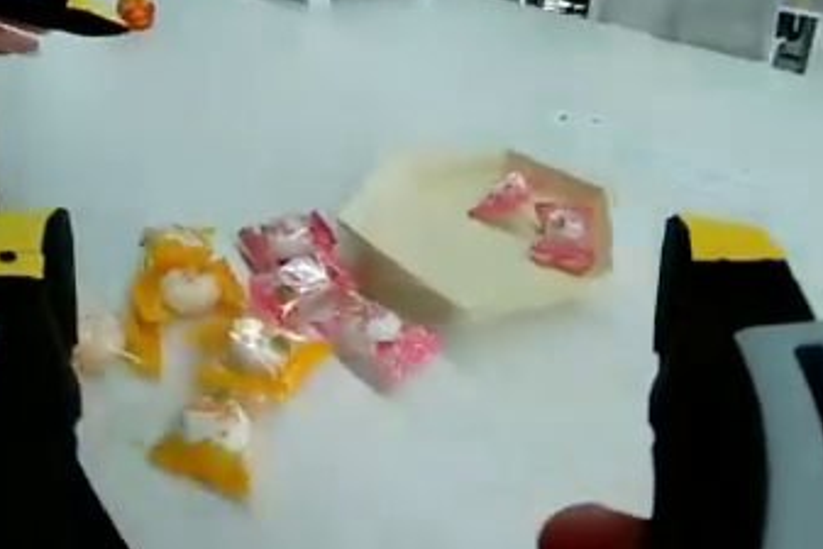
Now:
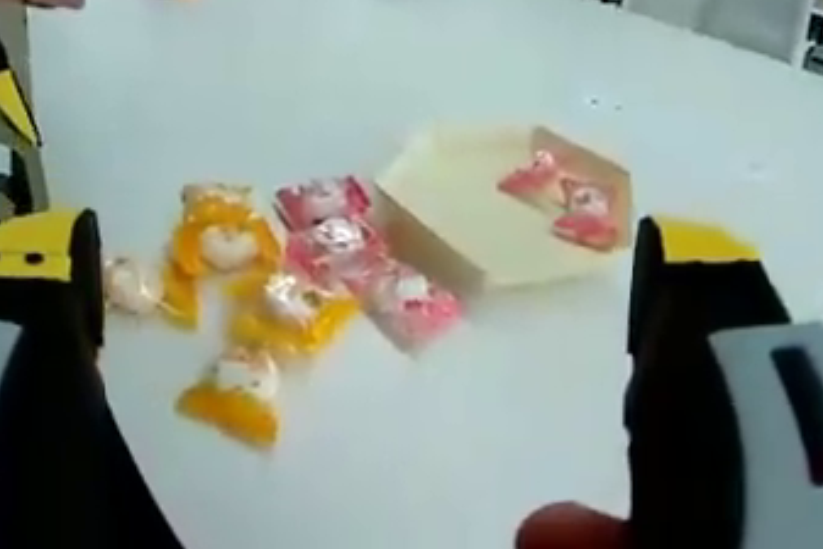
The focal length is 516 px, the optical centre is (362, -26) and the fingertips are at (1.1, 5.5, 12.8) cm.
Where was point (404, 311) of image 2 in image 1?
[376, 352]
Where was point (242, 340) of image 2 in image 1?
[209, 389]
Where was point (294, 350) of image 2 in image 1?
[264, 398]
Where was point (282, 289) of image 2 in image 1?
[248, 335]
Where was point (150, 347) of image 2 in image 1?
[114, 399]
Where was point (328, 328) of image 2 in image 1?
[298, 373]
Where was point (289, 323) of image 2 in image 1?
[257, 370]
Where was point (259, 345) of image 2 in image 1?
[227, 394]
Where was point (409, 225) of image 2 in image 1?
[377, 261]
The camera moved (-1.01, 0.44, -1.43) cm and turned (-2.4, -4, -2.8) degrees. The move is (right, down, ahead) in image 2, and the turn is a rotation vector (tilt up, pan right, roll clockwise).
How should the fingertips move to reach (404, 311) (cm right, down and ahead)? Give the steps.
In image 1: (376, 352)
Lens distortion: too large to triangulate
Depth ~ 24.4 cm
Right of the camera ~ 2.4 cm
Down from the camera ~ 18.9 cm
Offset = (right, down, depth) - fingertips = (2.4, 18.9, 24.4) - (1.1, 5.5, 12.8) = (1.3, 13.4, 11.6) cm
Between the fingers? no
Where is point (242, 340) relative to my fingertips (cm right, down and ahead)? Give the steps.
In image 1: (209, 389)
Lens distortion: too large to triangulate
Depth ~ 20.9 cm
Right of the camera ~ -6.1 cm
Down from the camera ~ 18.7 cm
Offset = (right, down, depth) - fingertips = (-6.1, 18.7, 20.9) - (1.1, 5.5, 12.8) = (-7.2, 13.2, 8.1) cm
Between the fingers? no
